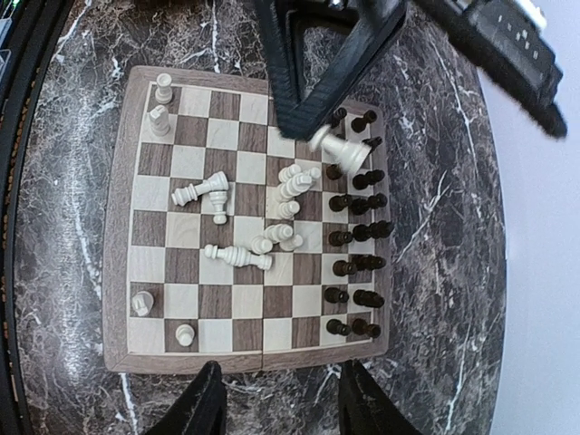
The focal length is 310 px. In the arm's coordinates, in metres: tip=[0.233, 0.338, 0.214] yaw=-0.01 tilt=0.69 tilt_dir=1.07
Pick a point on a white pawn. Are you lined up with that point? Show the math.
White pawn: pixel (164, 94)
Going straight down, the gripper lands at: (209, 307)
Error right in the image ≈ -0.052 m
Error up in the image ≈ 0.187 m
Image right, in the arm's axes = (cos(yaw), sin(yaw)) = (cos(-0.01), sin(-0.01)) = (1.000, -0.010)
Image up, in the arm's axes = (-sin(yaw), cos(yaw)) = (0.010, 1.000)
Move = error right · image right + error up · image up = -0.052 · (1.000, -0.010) + 0.187 · (0.010, 1.000) = (-0.050, 0.188) m
Goal = tip + move = (0.233, 0.338) + (-0.050, 0.188) = (0.183, 0.526) m
Distance to move = √((-0.050)² + 0.188²) = 0.195 m
Lined up (within 0.02 m)? 0.195 ≥ 0.02, so no
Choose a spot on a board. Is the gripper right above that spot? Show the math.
Board: pixel (256, 319)
Going straight down, the gripper lands at: (209, 307)
Error right in the image ≈ 0.043 m
Error up in the image ≈ -0.013 m
Image right, in the arm's axes = (cos(yaw), sin(yaw)) = (cos(-0.01), sin(-0.01)) = (1.000, -0.010)
Image up, in the arm's axes = (-sin(yaw), cos(yaw)) = (0.010, 1.000)
Move = error right · image right + error up · image up = 0.043 · (1.000, -0.010) + (-0.013) · (0.010, 1.000) = (0.043, -0.013) m
Goal = tip + move = (0.233, 0.338) + (0.043, -0.013) = (0.276, 0.325) m
Distance to move = √(0.043² + (-0.013)²) = 0.045 m
Lined up (within 0.02 m)? 0.045 ≥ 0.02, so no
